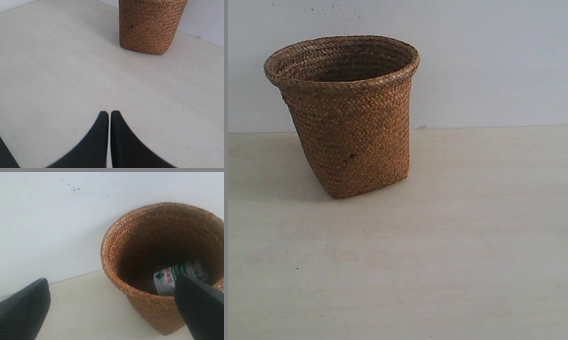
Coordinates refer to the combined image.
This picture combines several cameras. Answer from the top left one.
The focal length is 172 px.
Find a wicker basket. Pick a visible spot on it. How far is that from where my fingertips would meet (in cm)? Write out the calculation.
Where the fingertips would meet: at (110, 122), depth ≈ 12.0 cm
Wicker basket: at (150, 24), depth ≈ 49.1 cm
Ahead = object depth - fingertip depth = 49.1 - 12.0 = 37.1 cm
Right of the fingertips ≈ 11.2 cm
Down from the fingertips ≈ -18.1 cm
Total distance = √(ahead² + right² + down²) = √(37.1² + 11.2² + (-18.1)²) = 42.8 cm
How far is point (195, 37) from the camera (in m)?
0.639
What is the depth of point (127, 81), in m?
0.488
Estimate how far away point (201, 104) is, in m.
0.430
